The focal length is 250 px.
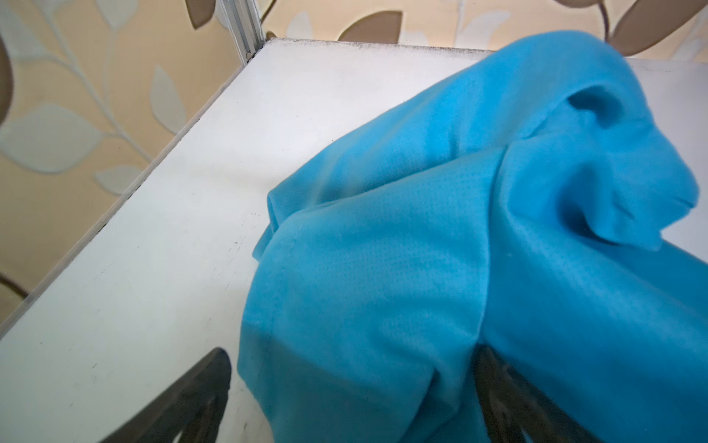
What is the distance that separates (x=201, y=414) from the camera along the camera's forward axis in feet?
0.263

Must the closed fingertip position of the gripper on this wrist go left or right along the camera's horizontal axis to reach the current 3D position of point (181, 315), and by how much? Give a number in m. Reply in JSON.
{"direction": "left", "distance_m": 0.108}

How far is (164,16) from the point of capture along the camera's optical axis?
28.4 cm

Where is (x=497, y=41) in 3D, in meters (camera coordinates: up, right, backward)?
(0.228, 0.196, -0.335)

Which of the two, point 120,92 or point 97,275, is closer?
point 97,275

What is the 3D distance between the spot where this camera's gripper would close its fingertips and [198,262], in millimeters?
138

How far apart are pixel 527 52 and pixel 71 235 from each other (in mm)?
369

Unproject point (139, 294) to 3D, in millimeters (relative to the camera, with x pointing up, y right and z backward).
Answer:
(-46, -142, -165)

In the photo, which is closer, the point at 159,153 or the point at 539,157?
the point at 539,157

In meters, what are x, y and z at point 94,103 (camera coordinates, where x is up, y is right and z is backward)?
(0.105, -0.246, -0.235)

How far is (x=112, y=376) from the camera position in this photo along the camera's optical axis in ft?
0.457

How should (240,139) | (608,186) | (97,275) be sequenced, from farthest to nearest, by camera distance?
(240,139)
(97,275)
(608,186)

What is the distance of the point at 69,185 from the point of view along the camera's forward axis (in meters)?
0.226

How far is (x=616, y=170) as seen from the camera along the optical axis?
9.4 cm

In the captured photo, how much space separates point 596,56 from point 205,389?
17.0 cm

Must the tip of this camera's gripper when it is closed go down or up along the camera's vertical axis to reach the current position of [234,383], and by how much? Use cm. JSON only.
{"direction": "down", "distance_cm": 3.2}

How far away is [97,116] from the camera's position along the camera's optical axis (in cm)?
23.8

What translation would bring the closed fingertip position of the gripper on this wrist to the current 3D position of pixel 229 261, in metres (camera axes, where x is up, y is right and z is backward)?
(0.024, -0.087, -0.081)

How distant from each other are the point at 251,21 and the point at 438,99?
419mm

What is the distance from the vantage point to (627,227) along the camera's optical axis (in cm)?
9.7

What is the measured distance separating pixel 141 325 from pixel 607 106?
0.254 metres

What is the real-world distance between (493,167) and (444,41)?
0.366 metres

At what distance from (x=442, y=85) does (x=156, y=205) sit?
22.9 cm

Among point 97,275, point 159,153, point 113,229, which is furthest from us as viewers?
point 159,153

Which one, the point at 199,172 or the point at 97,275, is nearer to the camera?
the point at 97,275

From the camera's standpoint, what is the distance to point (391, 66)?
31.2cm

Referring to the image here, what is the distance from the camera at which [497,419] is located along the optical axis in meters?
0.075
